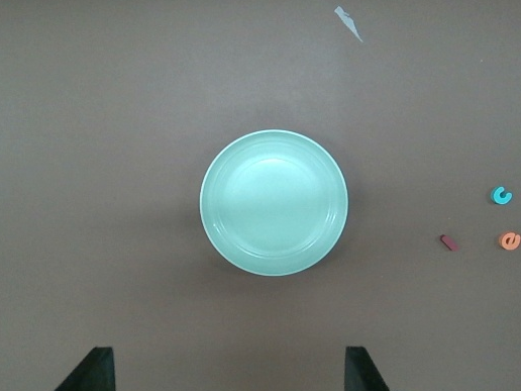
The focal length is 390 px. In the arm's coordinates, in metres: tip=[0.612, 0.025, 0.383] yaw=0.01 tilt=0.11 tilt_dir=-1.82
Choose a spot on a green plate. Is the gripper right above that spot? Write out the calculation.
Green plate: at (274, 203)
Spot straight below the gripper: (256, 197)
Offset right in the image ≈ 0.025 m
Offset up in the image ≈ -0.009 m
Image right, in the arm's axes = (cos(yaw), sin(yaw)) = (cos(0.01), sin(0.01)) = (1.000, 0.010)
Image up, in the arm's axes = (-sin(yaw), cos(yaw)) = (-0.010, 1.000)
Move = offset right × image right + offset up × image up = 0.025 × (1.000, 0.010) + (-0.009) × (-0.010, 1.000) = (0.025, -0.009) m
Goal = tip + move = (0.612, 0.025) + (0.025, -0.009) = (0.637, 0.016) m
Distance to move = √(0.025² + (-0.009)²) = 0.027 m
Lined up (within 0.02 m)? 0.027 ≥ 0.02, so no
